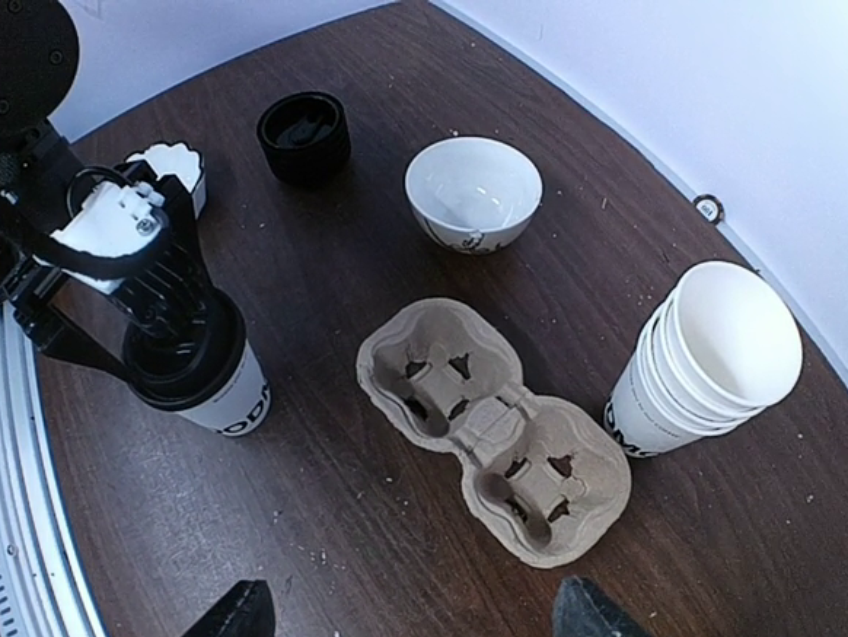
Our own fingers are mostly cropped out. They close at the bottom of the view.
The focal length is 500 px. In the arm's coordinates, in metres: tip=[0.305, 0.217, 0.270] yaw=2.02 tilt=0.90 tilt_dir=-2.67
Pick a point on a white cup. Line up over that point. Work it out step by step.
White cup: at (733, 334)
Spot straight below the gripper: (421, 595)
Offset right in the picture ≈ 0.186 m
Offset up in the picture ≈ 0.123 m
Picture right, in the arm's axes = (cos(yaw), sin(yaw)) = (cos(2.02), sin(2.02)) = (-0.434, 0.901)
Picture up, in the arm's axes = (-sin(yaw), cos(yaw)) = (-0.901, -0.434)
Move = offset right · picture right + offset up · picture up = 0.186 · (-0.434, 0.901) + 0.123 · (-0.901, -0.434) = (-0.192, 0.114) m
New position = tip + move = (0.305, 0.217) + (-0.192, 0.114) = (0.113, 0.331) m
Distance to move = √((-0.192)² + 0.114²) = 0.223 m
Lined up before moving (within 0.02 m)? 0.223 ≥ 0.02, so no
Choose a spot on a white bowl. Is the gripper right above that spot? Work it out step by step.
White bowl: at (474, 188)
Spot straight below the gripper: (421, 595)
Offset right in the picture ≈ 0.058 m
Offset up in the picture ≈ 0.346 m
Picture right, in the arm's axes = (cos(yaw), sin(yaw)) = (cos(2.02), sin(2.02)) = (-0.434, 0.901)
Picture up, in the arm's axes = (-sin(yaw), cos(yaw)) = (-0.901, -0.434)
Move = offset right · picture right + offset up · picture up = 0.058 · (-0.434, 0.901) + 0.346 · (-0.901, -0.434) = (-0.337, -0.098) m
New position = tip + move = (0.305, 0.217) + (-0.337, -0.098) = (-0.032, 0.119) m
Distance to move = √((-0.337)² + (-0.098)²) = 0.351 m
Lined up (within 0.02 m)? 0.351 ≥ 0.02, so no
